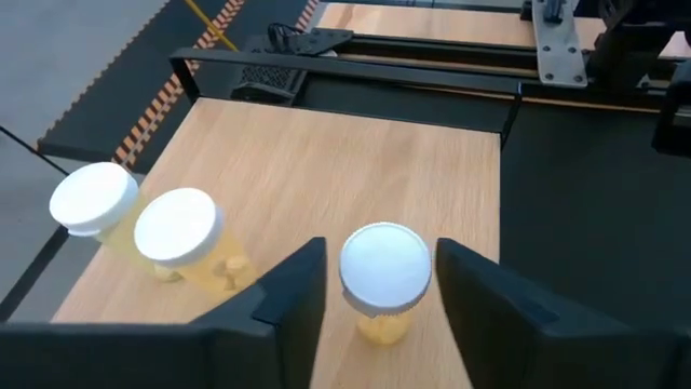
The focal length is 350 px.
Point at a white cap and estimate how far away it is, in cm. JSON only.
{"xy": [384, 253], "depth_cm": 10.3}
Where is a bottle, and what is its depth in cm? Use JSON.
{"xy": [184, 239], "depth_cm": 10.8}
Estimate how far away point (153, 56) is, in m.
1.915
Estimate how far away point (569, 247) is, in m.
0.310
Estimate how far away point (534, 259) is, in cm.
30.7
